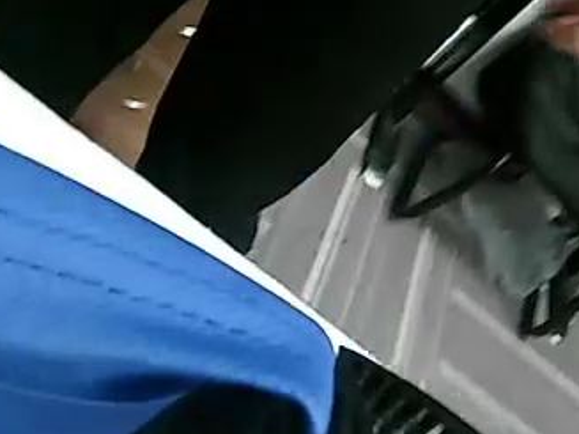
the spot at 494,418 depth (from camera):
165.6 centimeters
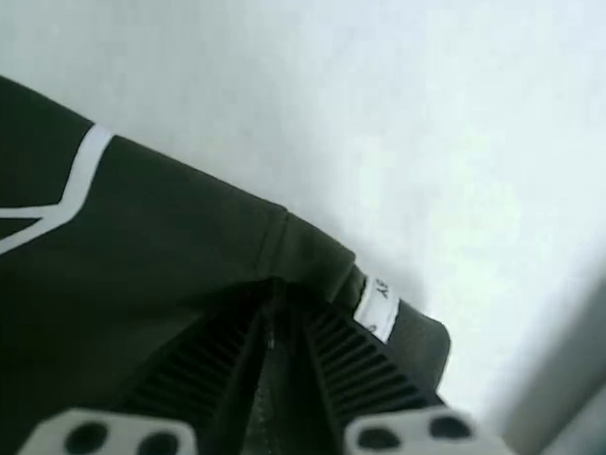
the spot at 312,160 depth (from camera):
11.7 centimeters
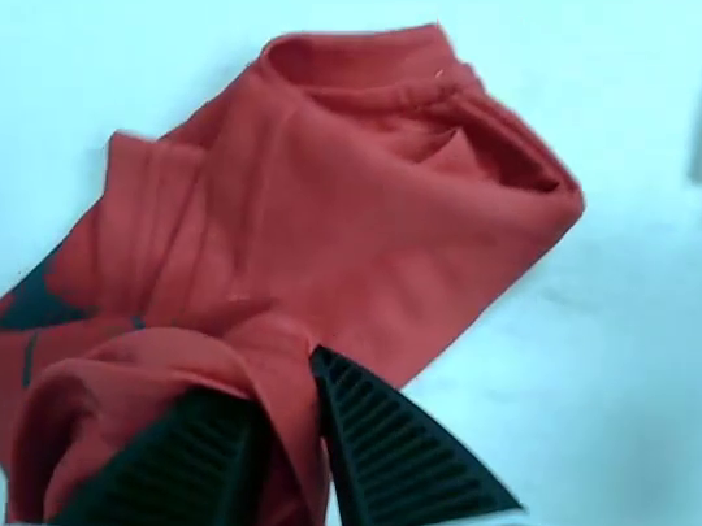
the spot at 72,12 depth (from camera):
19.2 centimeters
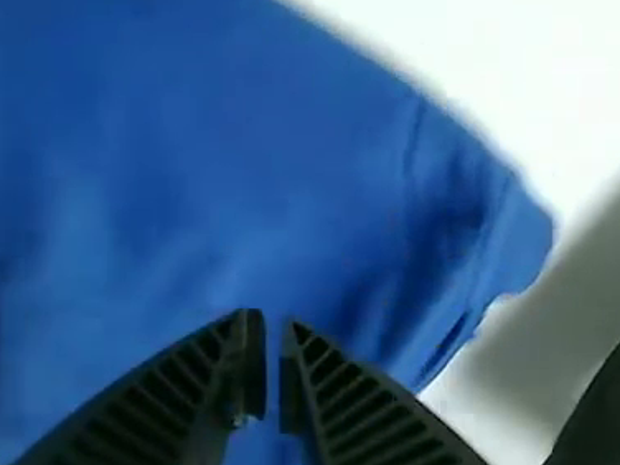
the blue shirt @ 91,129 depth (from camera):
24.4 centimeters
